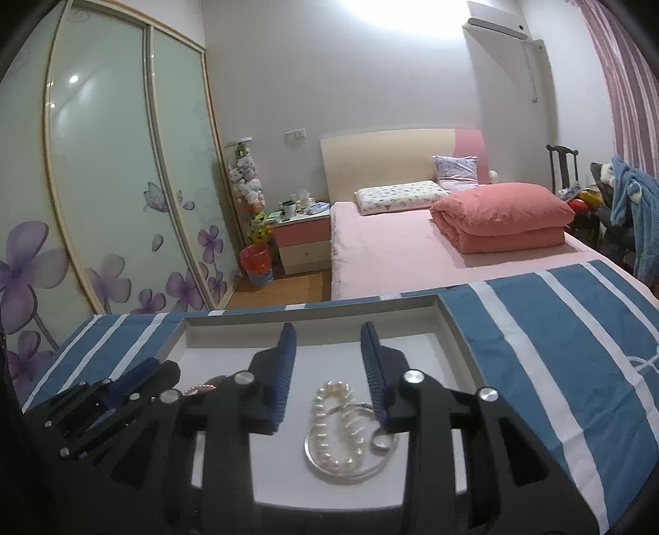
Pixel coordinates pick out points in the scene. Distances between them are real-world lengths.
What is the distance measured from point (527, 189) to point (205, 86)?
8.218 ft

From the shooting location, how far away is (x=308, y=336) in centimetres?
28.0

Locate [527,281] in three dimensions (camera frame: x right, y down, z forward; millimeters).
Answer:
(296, 19, 291)

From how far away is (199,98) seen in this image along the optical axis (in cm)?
155.1

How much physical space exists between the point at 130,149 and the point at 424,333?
1.508 metres

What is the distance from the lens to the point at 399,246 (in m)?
1.186

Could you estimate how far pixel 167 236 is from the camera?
1266 millimetres

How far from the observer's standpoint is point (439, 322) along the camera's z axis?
25.3 cm

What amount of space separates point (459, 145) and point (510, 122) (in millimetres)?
768

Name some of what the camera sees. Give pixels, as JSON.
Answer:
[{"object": "small ring", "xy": [381, 443]}, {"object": "silver bangle", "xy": [356, 477]}, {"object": "striped cloth", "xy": [556, 350]}, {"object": "coiled pearl bracelet", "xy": [336, 428]}]

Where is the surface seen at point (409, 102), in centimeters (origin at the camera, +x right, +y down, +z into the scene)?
(69.1, -141.4, 174.0)

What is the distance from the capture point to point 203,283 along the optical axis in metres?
1.547

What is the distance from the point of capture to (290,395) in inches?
8.44

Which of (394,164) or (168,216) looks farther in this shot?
(394,164)

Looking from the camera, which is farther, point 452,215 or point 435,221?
point 435,221

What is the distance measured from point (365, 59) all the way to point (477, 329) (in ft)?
7.470

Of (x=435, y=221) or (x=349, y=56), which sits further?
(x=349, y=56)

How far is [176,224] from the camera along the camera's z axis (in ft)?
4.448
